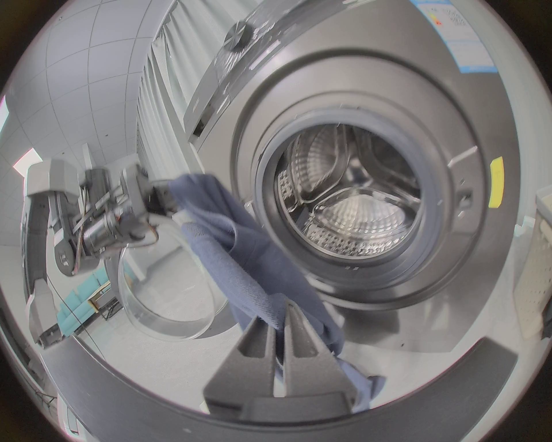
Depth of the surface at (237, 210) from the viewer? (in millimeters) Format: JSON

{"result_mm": 178}

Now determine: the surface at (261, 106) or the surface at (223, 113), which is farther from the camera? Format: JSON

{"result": "surface at (223, 113)"}

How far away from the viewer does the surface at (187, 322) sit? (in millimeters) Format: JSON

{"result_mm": 333}

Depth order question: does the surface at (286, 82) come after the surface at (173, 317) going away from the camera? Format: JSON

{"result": false}

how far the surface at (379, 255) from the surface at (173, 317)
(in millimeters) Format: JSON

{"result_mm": 557}

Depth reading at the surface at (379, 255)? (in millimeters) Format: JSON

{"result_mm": 277}

